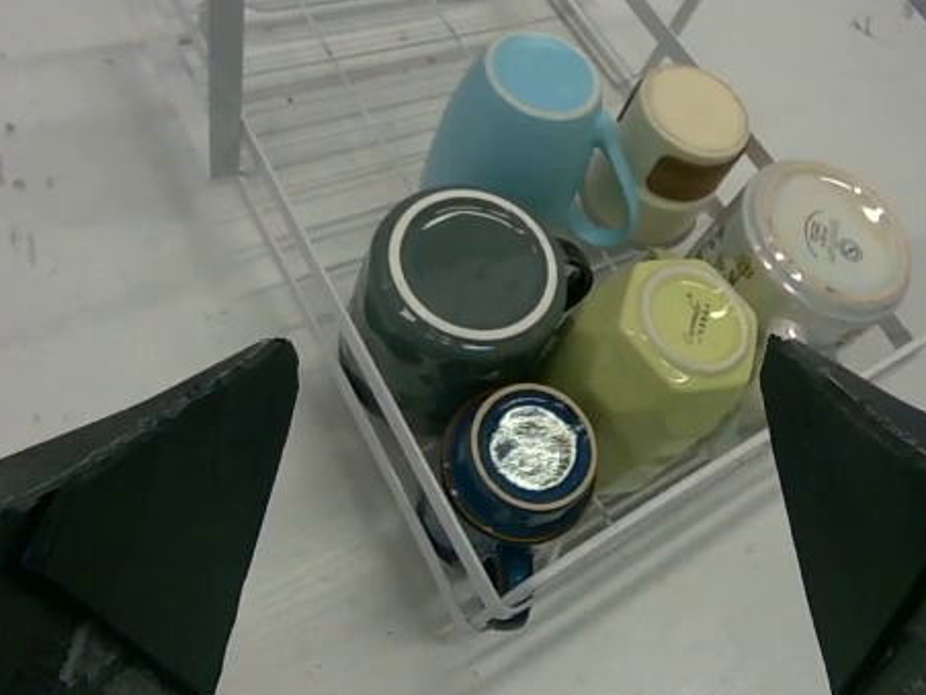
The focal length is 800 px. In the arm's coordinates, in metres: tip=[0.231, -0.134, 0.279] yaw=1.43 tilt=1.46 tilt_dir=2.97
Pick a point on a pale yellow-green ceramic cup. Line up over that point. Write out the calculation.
Pale yellow-green ceramic cup: at (654, 353)
Going straight down, the gripper lands at: (356, 638)
Error right in the picture ≈ 0.085 m
Error up in the picture ≈ 0.080 m
Picture right, in the arm's axes = (cos(yaw), sin(yaw)) = (cos(1.43), sin(1.43)) = (0.140, 0.990)
Picture up, in the arm's axes = (-sin(yaw), cos(yaw)) = (-0.990, 0.140)
Move = error right × picture right + error up × picture up = 0.085 × (0.140, 0.990) + 0.080 × (-0.990, 0.140) = (-0.067, 0.095) m
Target = tip + move = (0.231, -0.134) + (-0.067, 0.095) = (0.164, -0.039) m
Length of the move = √((-0.067)² + 0.095²) = 0.116 m
Lined up already (within 0.02 m)? 0.116 ≥ 0.02, so no
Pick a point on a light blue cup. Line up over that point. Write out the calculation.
Light blue cup: at (521, 128)
Going straight down, the gripper lands at: (356, 638)
Error right in the picture ≈ 0.031 m
Error up in the picture ≈ 0.188 m
Picture right, in the arm's axes = (cos(yaw), sin(yaw)) = (cos(1.43), sin(1.43)) = (0.140, 0.990)
Picture up, in the arm's axes = (-sin(yaw), cos(yaw)) = (-0.990, 0.140)
Move = error right × picture right + error up × picture up = 0.031 × (0.140, 0.990) + 0.188 × (-0.990, 0.140) = (-0.182, 0.057) m
Target = tip + move = (0.231, -0.134) + (-0.182, 0.057) = (0.049, -0.077) m
Length of the move = √((-0.182)² + 0.057²) = 0.191 m
Lined up already (within 0.02 m)? 0.191 ≥ 0.02, so no
